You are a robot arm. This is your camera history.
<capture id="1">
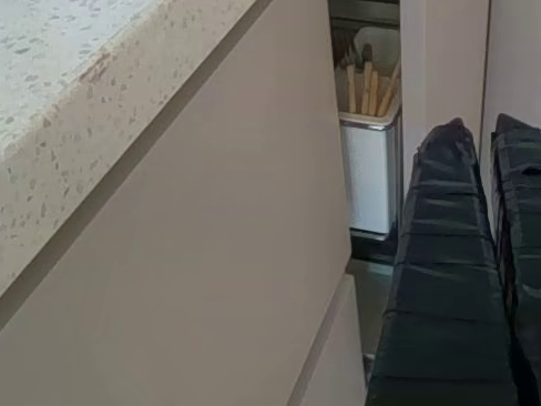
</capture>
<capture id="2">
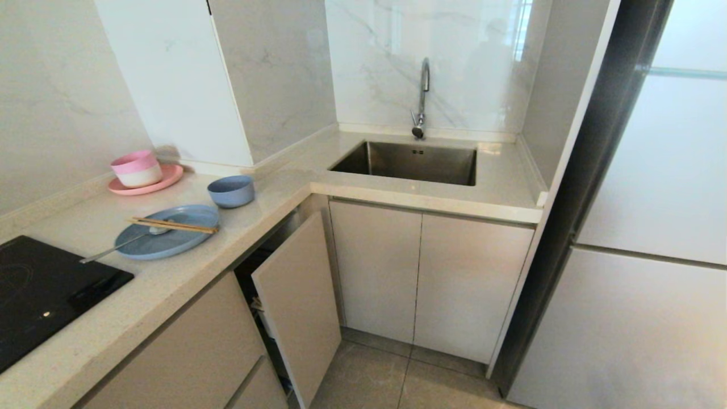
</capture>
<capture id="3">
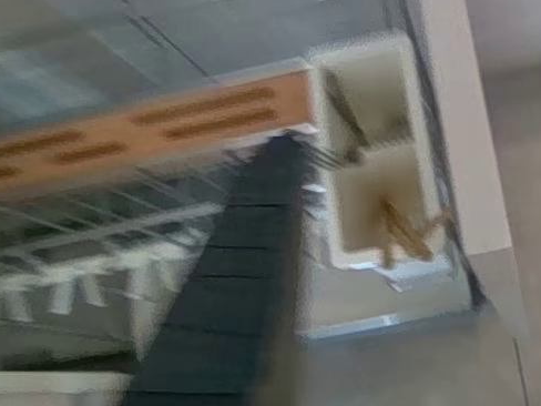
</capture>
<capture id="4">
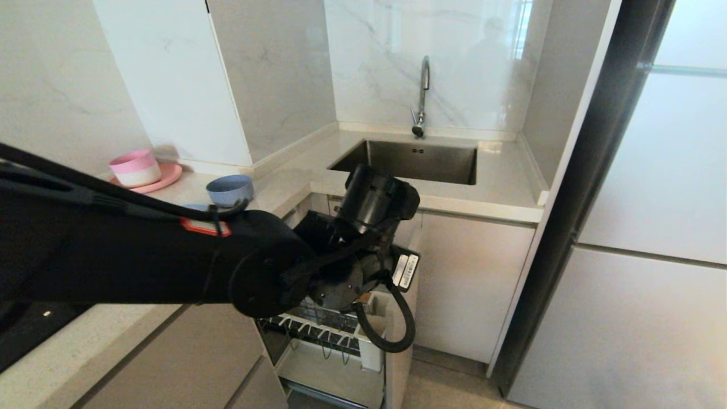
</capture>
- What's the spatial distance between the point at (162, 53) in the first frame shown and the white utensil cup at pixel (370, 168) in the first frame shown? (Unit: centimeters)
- about 38.3cm
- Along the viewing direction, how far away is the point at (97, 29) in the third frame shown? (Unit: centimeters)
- about 68.7cm
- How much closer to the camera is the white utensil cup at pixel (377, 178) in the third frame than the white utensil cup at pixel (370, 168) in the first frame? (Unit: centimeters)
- 16.5cm
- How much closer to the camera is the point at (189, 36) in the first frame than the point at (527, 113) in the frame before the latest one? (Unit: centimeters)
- 67.5cm
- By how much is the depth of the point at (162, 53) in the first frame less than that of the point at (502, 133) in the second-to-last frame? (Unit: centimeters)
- 70.2cm
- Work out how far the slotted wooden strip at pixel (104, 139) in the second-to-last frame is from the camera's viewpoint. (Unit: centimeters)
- about 57.6cm
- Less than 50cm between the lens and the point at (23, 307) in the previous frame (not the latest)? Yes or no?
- no
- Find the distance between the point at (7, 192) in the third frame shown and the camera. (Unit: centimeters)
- about 61.5cm
